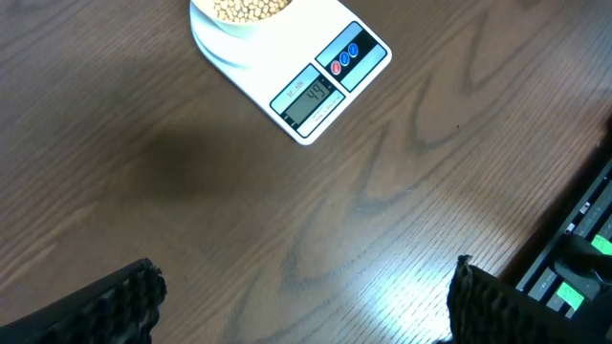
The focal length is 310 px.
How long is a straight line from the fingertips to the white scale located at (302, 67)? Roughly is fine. roughly 29 cm
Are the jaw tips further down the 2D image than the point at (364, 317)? no
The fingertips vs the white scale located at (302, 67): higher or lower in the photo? lower
